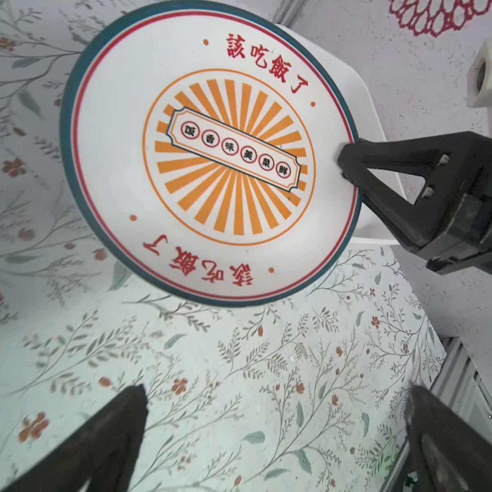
* **Up/down (gripper camera) from the gripper's centerline to the sunburst plate at pixel (x=209, y=161):** up
* **tool tip to the sunburst plate at pixel (x=209, y=161) along axis (cm):** 10
* **the sunburst plate at pixel (x=209, y=161) L/R of the gripper:** left
